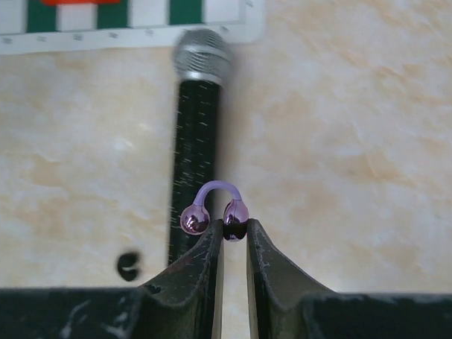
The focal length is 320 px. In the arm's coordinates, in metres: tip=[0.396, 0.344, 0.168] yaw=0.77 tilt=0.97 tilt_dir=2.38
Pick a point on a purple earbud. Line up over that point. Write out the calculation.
Purple earbud: pixel (195, 216)
Spot straight below the gripper: (236, 225)
Gap right in the picture ≈ -0.018 m
Gap up in the picture ≈ 0.003 m
Picture right, in the arm's axes = (cos(yaw), sin(yaw)) = (cos(0.77), sin(0.77)) = (0.718, 0.696)
Picture up, in the arm's axes = (-sin(yaw), cos(yaw)) = (-0.696, 0.718)
Move = gap right * picture right + gap up * picture up = -0.018 * (0.718, 0.696) + 0.003 * (-0.696, 0.718) = (-0.015, -0.010) m
Target = tip + move = (0.396, 0.344) + (-0.015, -0.010) = (0.381, 0.334) m
Length of the move = sqrt((-0.015)^2 + (-0.010)^2) = 0.018 m
Already lined up (within 0.02 m)? 0.018 < 0.02, so yes
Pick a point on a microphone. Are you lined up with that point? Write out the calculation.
Microphone: pixel (202, 55)
Spot straight below the gripper: (236, 225)
Gap right in the picture ≈ -0.037 m
Gap up in the picture ≈ 0.132 m
Picture right, in the arm's axes = (cos(yaw), sin(yaw)) = (cos(0.77), sin(0.77)) = (0.718, 0.696)
Picture up, in the arm's axes = (-sin(yaw), cos(yaw)) = (-0.696, 0.718)
Move = gap right * picture right + gap up * picture up = -0.037 * (0.718, 0.696) + 0.132 * (-0.696, 0.718) = (-0.118, 0.069) m
Target = tip + move = (0.396, 0.344) + (-0.118, 0.069) = (0.278, 0.413) m
Length of the move = sqrt((-0.118)^2 + 0.069^2) = 0.137 m
Lined up (within 0.02 m)? 0.137 >= 0.02, so no
